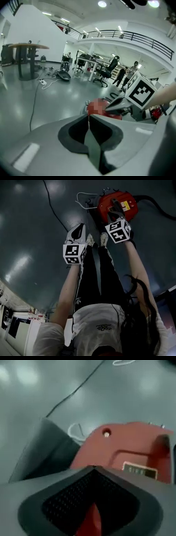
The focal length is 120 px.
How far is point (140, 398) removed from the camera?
2.216ft

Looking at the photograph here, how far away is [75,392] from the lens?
0.755 metres

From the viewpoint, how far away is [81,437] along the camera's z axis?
636 millimetres

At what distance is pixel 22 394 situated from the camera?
0.807m

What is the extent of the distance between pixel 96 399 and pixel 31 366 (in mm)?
857

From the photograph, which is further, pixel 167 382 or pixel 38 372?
pixel 38 372

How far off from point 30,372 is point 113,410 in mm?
899

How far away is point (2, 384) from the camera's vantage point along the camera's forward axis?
89.3cm

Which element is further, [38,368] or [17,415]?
[38,368]

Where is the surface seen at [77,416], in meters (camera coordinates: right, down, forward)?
(-0.065, -0.184, 0.683)

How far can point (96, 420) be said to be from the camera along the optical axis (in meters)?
0.658

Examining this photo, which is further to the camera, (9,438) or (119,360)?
(119,360)

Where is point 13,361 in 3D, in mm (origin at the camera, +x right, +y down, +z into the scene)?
(-969, -987, 1070)

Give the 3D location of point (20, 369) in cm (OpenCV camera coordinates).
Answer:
(-73.4, -75.3, 96.1)

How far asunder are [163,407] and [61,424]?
64.4 centimetres

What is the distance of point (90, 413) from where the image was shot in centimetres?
68.0

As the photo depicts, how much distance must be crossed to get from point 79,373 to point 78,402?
335 millimetres

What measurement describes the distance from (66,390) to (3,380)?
753mm

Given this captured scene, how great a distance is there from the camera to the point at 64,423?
674mm

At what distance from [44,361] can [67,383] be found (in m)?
0.531

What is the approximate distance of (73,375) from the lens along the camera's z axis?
0.826 metres
